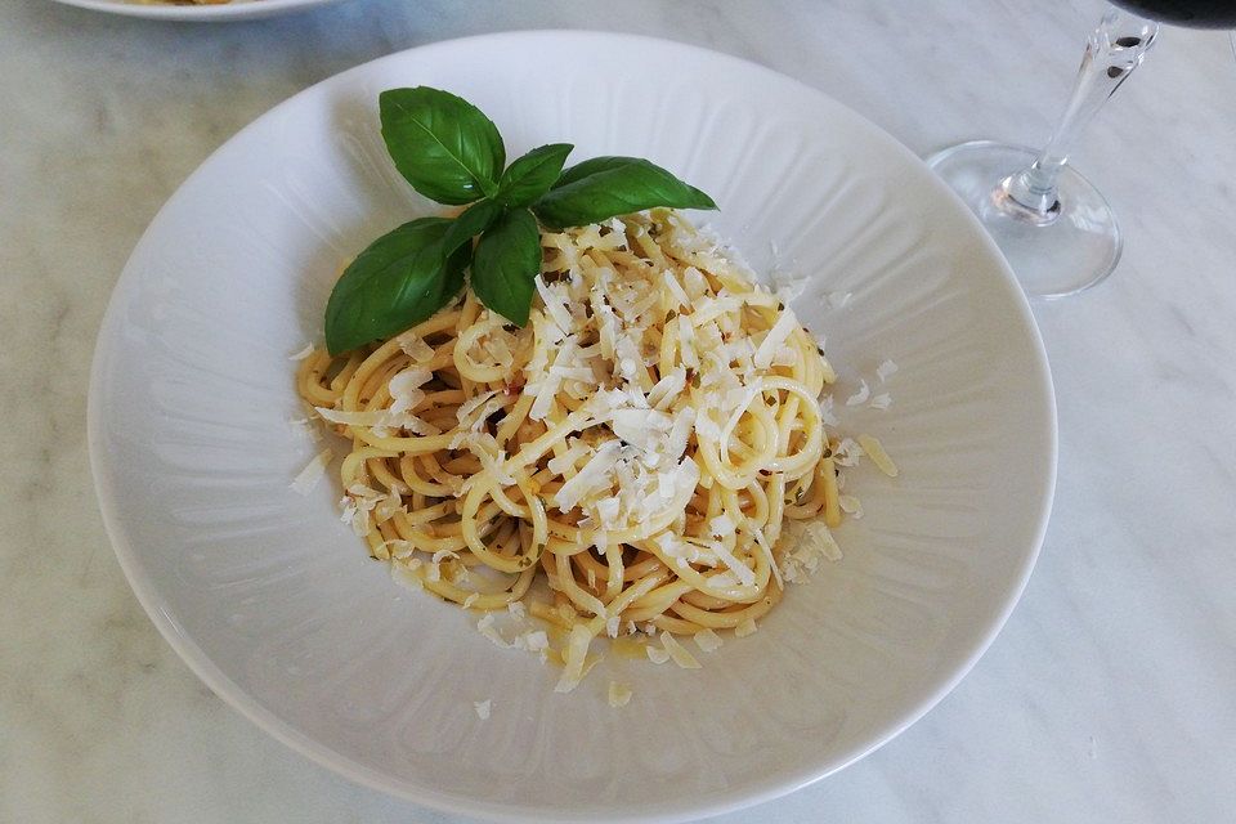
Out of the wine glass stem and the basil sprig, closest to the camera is the basil sprig.
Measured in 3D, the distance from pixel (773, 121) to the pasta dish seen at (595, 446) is 12.2 centimeters.
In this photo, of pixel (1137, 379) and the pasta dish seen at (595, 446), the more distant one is pixel (1137, 379).
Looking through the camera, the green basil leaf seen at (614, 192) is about 37.6 centimeters away.
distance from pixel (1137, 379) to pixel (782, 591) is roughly 15.1 centimeters
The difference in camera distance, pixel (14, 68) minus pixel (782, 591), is 10.3 centimeters.
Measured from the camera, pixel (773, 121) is 43.2 centimeters away.
